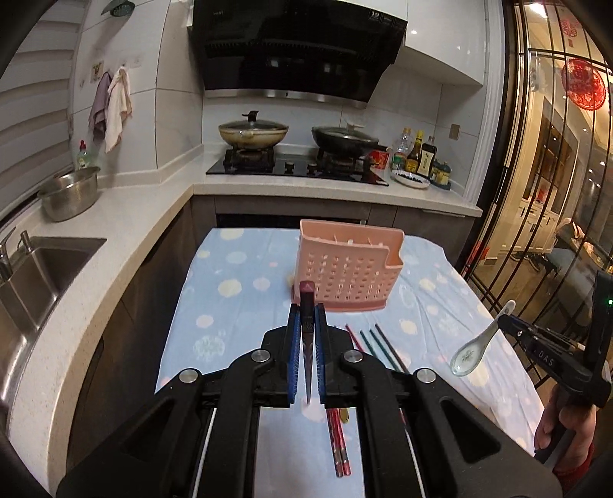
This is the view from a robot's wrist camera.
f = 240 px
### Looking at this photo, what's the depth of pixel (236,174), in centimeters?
Estimated at 84.8 centimeters.

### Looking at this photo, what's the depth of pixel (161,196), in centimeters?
Estimated at 62.4 centimeters.

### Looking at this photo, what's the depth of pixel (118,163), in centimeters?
Estimated at 63.8 centimeters.

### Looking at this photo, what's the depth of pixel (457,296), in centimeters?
Estimated at 48.8 centimeters.

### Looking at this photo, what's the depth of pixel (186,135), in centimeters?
Estimated at 91.2 centimeters.

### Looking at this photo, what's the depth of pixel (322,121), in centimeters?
Estimated at 119.8 centimeters.

